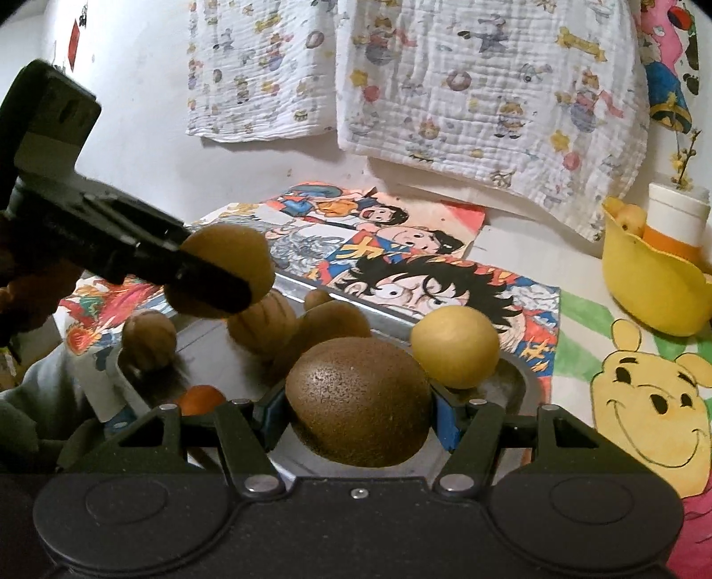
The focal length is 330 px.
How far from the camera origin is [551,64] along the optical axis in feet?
0.947

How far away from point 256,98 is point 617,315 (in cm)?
73.1

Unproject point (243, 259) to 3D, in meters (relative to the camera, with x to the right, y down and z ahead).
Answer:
(-0.061, -0.025, 0.165)

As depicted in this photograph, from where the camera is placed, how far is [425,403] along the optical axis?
11.8 cm

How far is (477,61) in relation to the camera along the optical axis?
0.343 meters

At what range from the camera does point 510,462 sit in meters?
0.141

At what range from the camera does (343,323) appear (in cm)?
21.0

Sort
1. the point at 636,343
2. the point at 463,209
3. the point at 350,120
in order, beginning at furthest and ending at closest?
the point at 463,209, the point at 350,120, the point at 636,343

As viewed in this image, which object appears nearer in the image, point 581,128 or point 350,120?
point 581,128

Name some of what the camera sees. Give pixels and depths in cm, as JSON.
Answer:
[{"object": "yellow round fruit", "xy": [453, 347], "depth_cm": 20.0}, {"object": "brown kiwi", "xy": [356, 401], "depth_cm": 11.0}]

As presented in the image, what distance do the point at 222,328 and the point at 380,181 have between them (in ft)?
1.300

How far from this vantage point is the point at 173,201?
0.955m

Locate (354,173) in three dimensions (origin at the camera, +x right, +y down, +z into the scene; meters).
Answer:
(-0.009, -0.244, 0.574)

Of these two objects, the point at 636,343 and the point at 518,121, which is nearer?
the point at 636,343

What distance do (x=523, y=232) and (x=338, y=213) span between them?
292mm

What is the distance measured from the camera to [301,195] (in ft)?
1.861

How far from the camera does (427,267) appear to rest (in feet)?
1.209

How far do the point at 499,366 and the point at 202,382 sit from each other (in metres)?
0.223
